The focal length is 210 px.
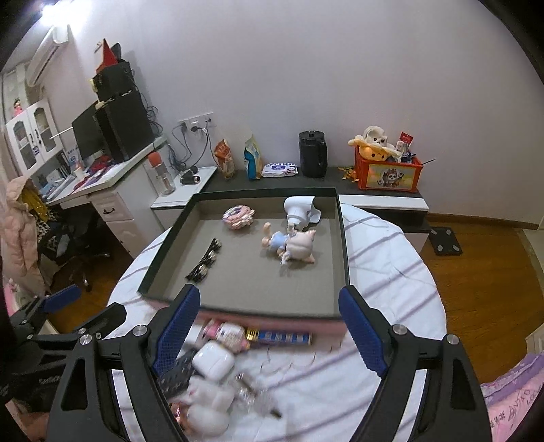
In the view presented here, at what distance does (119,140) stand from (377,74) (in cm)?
137.0

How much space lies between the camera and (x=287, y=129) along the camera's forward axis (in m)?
1.029

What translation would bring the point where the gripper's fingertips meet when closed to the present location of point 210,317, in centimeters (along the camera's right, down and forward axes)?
(-7.1, 6.6, 10.6)

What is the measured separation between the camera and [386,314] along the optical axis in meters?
0.229

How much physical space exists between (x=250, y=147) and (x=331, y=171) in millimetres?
459

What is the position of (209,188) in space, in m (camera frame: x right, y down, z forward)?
(-0.333, -0.250, 1.139)

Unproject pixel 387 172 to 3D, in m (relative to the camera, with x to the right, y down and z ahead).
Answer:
(0.563, -0.285, 0.843)

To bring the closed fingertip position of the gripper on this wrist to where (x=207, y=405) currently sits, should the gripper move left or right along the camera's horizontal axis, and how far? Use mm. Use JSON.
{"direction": "left", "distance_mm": 63}

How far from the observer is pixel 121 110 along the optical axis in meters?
0.781

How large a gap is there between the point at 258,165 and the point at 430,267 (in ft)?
3.885

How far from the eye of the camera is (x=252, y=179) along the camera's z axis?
111.6 cm

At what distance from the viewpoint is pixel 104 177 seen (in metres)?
0.832

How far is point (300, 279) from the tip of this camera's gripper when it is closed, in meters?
0.172

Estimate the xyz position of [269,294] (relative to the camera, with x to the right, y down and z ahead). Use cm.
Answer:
(0.2, 8.5, 28.3)

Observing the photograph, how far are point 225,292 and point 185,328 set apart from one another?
21.0cm

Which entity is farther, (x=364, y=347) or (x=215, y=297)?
(x=215, y=297)

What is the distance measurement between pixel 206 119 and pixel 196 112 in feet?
0.274

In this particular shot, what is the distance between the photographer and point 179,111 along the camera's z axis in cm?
102.1

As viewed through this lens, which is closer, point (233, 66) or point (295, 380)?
point (295, 380)

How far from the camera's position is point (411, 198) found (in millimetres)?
841

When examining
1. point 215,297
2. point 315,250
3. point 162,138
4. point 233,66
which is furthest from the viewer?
point 162,138

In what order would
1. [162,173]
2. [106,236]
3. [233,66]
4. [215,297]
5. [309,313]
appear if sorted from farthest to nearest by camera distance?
1. [106,236]
2. [162,173]
3. [233,66]
4. [215,297]
5. [309,313]

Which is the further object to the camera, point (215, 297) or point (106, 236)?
point (106, 236)

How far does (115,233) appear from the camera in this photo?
1.058m

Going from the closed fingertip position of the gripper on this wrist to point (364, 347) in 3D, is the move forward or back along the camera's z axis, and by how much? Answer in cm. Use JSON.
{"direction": "back", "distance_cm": 5.4}

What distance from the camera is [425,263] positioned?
99.9cm

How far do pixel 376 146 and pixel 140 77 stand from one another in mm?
1388
